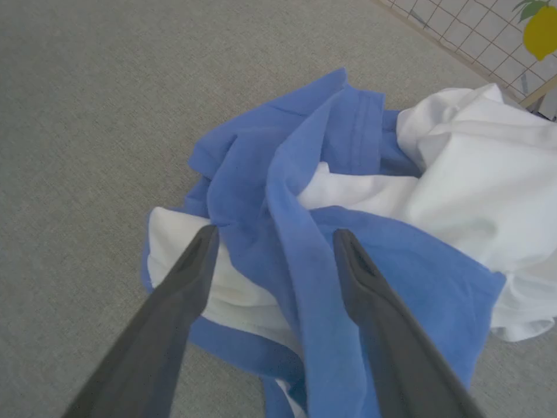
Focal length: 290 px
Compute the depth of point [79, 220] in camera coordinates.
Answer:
0.18 m
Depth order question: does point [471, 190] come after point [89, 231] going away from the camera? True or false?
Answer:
false
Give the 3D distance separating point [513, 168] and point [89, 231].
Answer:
0.25 m
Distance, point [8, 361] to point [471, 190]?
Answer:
0.27 m
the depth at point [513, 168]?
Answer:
0.15 m
